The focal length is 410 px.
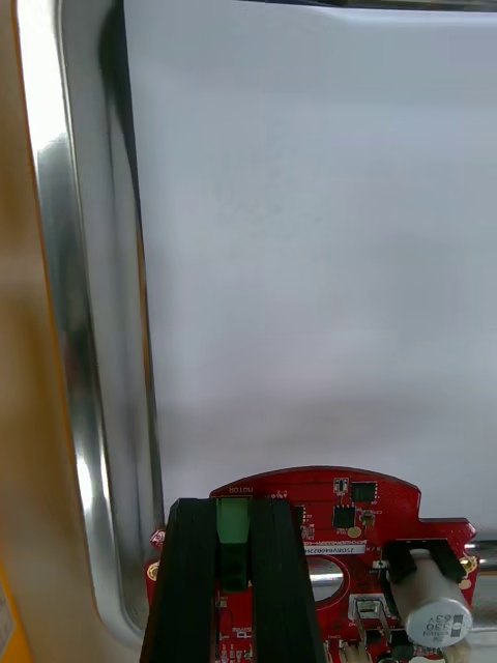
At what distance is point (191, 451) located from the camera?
162 mm

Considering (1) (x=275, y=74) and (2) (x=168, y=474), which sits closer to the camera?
(1) (x=275, y=74)

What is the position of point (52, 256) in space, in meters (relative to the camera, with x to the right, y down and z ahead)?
(-0.050, -0.017, 0.108)

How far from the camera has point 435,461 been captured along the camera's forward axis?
173mm

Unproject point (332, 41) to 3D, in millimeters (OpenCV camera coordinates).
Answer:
(27, -81, 117)

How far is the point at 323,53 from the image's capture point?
11.8 cm

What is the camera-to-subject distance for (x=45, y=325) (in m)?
0.146

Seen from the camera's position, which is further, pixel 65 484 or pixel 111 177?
pixel 65 484

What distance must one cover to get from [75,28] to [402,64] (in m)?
0.092

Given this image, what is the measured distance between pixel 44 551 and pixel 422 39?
0.792ft

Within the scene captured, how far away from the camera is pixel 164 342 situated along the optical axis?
146mm

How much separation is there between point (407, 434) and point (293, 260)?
89mm

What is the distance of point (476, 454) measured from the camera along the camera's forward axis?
173mm

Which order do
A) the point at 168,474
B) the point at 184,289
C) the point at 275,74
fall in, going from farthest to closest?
the point at 168,474
the point at 184,289
the point at 275,74

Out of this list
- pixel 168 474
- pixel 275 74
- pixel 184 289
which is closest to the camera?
pixel 275 74

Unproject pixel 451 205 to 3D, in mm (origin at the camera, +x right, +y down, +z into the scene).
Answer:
(72, -39, 136)

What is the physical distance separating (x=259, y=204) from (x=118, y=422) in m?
0.086

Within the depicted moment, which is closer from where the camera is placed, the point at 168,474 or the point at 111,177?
the point at 111,177

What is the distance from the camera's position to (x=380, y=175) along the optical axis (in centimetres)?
13.1

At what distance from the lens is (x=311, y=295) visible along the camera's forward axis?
14.4 cm

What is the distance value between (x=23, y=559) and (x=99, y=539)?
0.242 feet

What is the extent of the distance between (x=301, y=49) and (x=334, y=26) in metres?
0.011

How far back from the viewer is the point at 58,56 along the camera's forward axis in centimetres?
9.3
